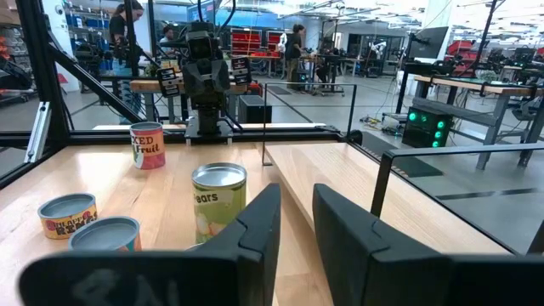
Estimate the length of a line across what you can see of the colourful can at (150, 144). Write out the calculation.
Actual size ~ 5.8 cm
Edge pixels: (133, 147), (163, 143)
Apparent size = sqrt((163 - 133)**2 + (147 - 143)**2) = 30 px
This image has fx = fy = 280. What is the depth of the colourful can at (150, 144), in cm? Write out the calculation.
Depth = focal length * actual size / apparent size = 280 * 5.8 / 30 = 54.1 cm
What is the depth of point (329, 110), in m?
3.595
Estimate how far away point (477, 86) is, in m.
2.678
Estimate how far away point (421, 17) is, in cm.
409.9
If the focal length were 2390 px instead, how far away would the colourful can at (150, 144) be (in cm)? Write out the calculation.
Depth = focal length * actual size / apparent size = 2390 * 5.8 / 30 = 462.1 cm
